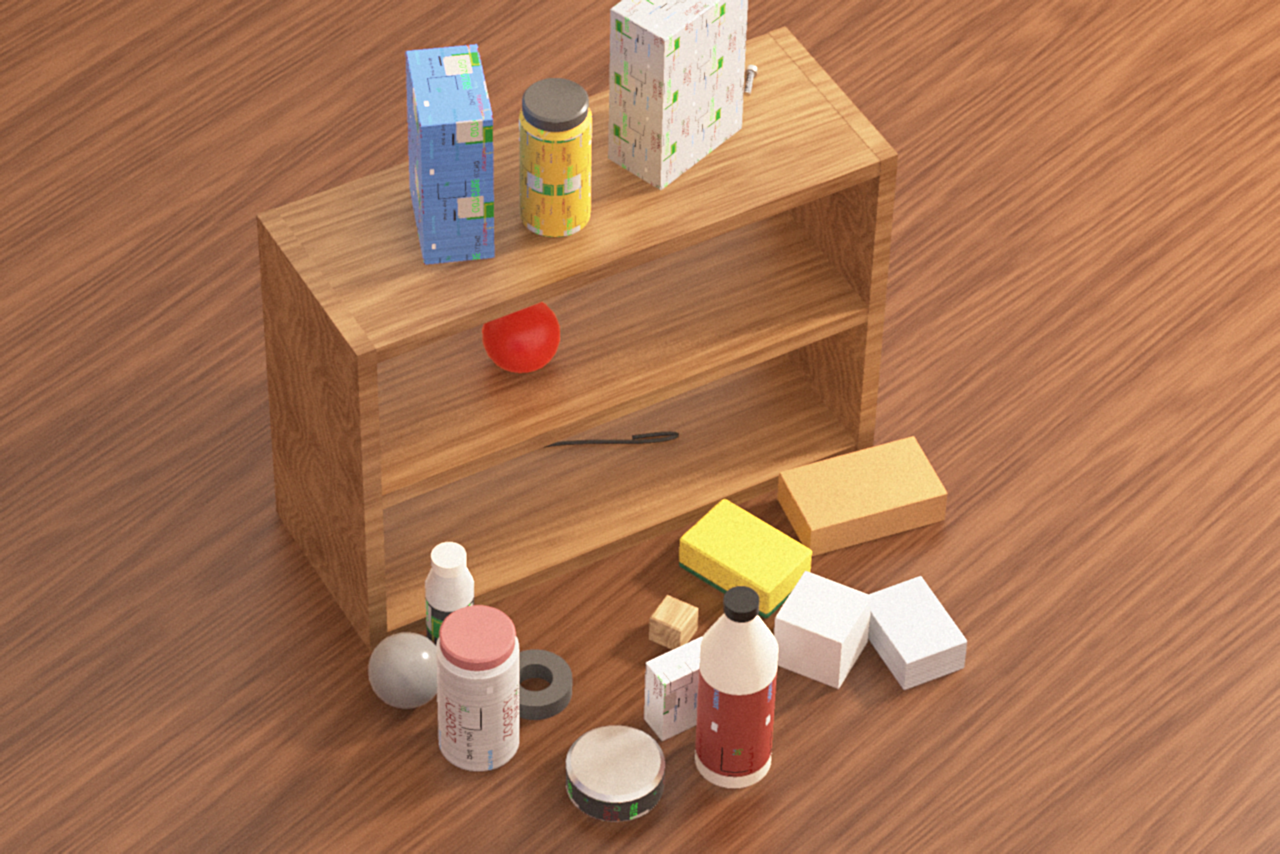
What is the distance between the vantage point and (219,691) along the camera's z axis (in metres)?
3.613

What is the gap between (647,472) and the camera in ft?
12.408

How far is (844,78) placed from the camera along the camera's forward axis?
13.764 ft

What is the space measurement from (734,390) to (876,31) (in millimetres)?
563

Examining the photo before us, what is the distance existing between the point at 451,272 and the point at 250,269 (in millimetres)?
578

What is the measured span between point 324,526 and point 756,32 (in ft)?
2.881

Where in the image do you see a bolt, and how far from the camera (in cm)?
(750,75), 361.8 cm

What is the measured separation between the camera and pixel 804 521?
12.212ft

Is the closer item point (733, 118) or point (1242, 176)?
point (733, 118)

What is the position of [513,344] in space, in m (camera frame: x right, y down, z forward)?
(-0.110, -0.072, 3.575)

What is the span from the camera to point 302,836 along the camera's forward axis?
350.2 centimetres

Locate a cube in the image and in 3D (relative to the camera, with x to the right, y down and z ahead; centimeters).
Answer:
(673,623), at (3.0, 17.4, 363.5)

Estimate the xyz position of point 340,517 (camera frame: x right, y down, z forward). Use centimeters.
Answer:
(-26.2, 7.9, 358.5)

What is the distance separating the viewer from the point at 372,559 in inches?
140.27

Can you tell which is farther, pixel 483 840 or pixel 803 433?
pixel 803 433

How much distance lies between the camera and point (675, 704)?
140.01 inches

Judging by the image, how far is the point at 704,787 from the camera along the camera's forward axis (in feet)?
11.639

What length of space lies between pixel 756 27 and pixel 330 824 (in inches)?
44.18

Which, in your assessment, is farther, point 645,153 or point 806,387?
point 806,387
